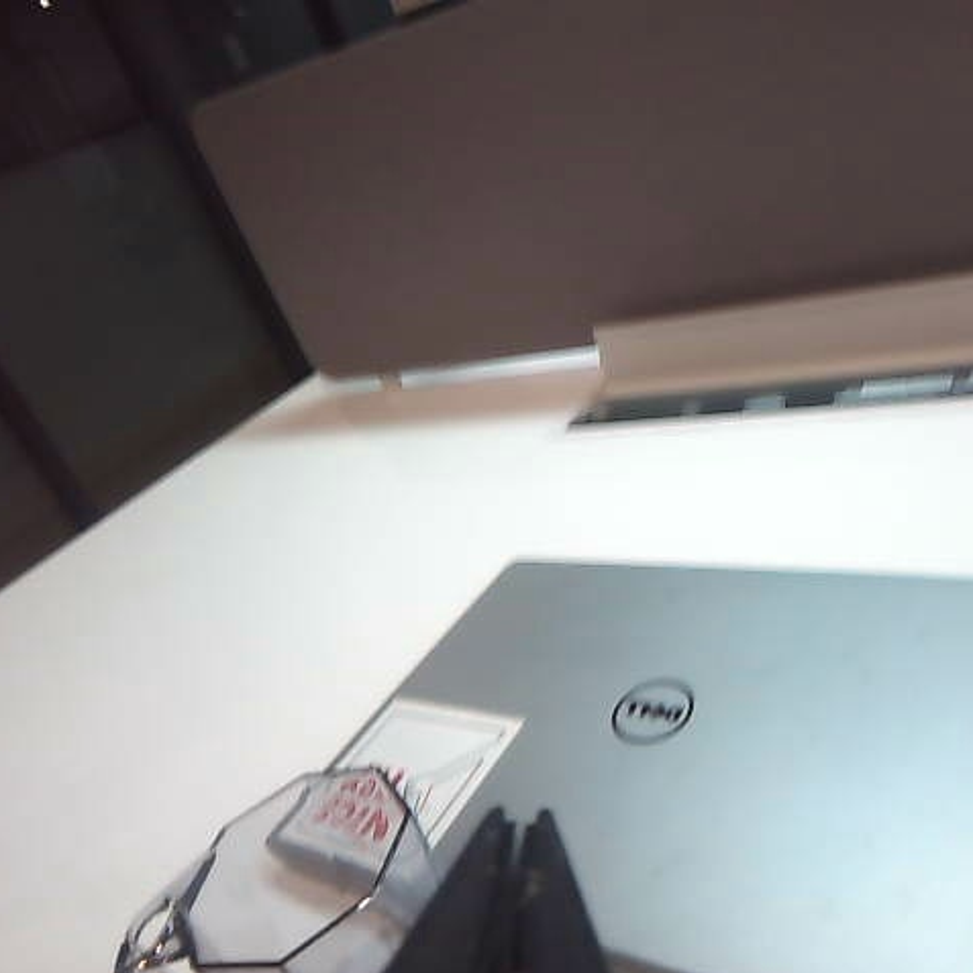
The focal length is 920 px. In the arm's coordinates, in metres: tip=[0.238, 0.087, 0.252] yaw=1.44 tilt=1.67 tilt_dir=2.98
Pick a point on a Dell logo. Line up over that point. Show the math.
Dell logo: at (653, 710)
Where the gripper would land: below the picture
Error right in the picture ~ -0.037 m
Error up in the picture ~ 0.280 m
Picture right, in the arm's axes = (cos(yaw), sin(yaw)) = (cos(1.44), sin(1.44)) = (0.130, 0.991)
Picture up, in the arm's axes = (-sin(yaw), cos(yaw)) = (-0.991, 0.130)
Move = error right * picture right + error up * picture up = -0.037 * (0.130, 0.991) + 0.280 * (-0.991, 0.130) = (-0.282, 0.000) m
Target = tip + move = (0.238, 0.087) + (-0.282, 0.000) = (-0.044, 0.087) m
Distance to move = sqrt((-0.282)**2 + 0.000**2) = 0.282 m
Already lined up (within 0.02 m)? 0.282 >= 0.02, so no
